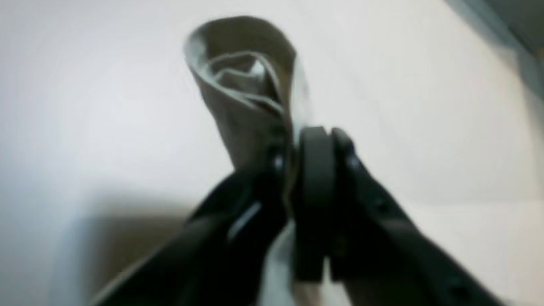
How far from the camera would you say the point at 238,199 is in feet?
0.290

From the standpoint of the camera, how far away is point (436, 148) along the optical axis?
38.1cm

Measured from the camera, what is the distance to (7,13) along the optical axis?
21.5cm

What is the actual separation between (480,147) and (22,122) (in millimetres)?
451

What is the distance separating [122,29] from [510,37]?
644 mm

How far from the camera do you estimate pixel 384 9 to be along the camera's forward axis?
1.378 feet

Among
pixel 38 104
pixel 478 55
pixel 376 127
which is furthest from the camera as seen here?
pixel 478 55

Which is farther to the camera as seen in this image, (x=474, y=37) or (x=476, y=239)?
(x=474, y=37)

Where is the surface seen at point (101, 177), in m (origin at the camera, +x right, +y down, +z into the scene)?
(-0.093, 0.014, 0.208)

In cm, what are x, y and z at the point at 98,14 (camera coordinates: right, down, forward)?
(-10.7, -8.6, 24.1)

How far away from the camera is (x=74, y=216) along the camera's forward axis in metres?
0.195

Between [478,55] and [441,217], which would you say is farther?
[478,55]

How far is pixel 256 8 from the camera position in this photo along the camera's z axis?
313 mm

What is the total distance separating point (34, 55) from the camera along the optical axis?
0.702 feet

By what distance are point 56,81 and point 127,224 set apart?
9.0 cm

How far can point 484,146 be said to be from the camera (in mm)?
438

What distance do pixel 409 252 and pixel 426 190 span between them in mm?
310

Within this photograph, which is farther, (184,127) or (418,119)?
(418,119)

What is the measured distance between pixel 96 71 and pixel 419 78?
0.328 m

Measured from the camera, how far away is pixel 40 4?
22.6 cm

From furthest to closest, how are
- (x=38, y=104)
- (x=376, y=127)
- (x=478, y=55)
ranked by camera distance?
(x=478, y=55) > (x=376, y=127) > (x=38, y=104)

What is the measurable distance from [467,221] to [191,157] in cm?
29.8

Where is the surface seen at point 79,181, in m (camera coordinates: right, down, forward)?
(-0.102, 0.016, 0.202)
